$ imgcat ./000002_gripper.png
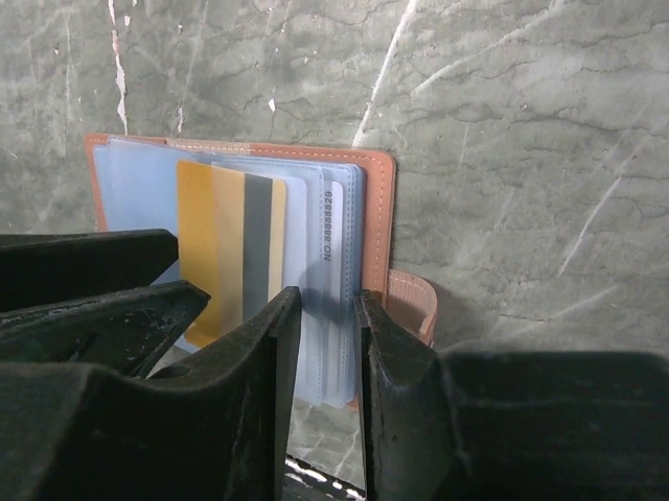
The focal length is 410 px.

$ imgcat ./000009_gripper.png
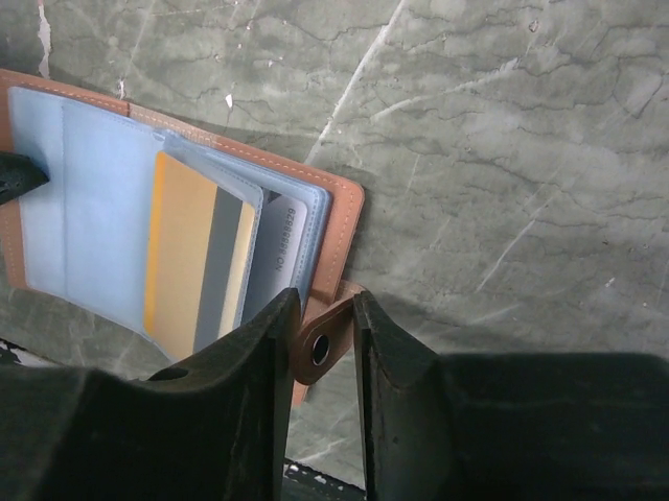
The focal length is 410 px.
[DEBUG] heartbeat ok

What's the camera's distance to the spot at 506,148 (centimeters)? About 13.0 cm
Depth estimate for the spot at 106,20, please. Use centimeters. About 15.3 cm
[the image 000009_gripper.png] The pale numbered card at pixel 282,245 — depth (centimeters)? About 15.2 cm
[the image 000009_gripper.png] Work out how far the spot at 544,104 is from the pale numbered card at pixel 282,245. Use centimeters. About 9.8 cm
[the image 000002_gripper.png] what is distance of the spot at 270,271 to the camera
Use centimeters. About 15.9 cm
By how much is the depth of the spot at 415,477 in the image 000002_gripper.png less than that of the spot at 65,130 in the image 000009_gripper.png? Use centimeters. 11.9 cm
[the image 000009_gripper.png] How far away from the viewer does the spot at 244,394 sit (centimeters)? About 7.0 cm
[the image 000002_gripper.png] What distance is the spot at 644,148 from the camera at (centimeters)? About 10.6 cm
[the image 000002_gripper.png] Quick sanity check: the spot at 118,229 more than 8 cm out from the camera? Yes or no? Yes
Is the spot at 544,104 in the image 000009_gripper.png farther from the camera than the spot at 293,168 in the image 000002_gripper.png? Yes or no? No
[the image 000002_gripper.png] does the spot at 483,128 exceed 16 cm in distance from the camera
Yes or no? No
